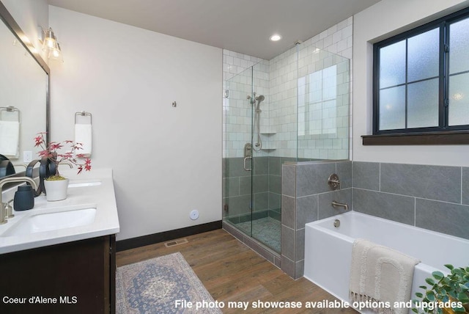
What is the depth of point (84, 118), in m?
2.258
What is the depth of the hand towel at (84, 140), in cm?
221.3
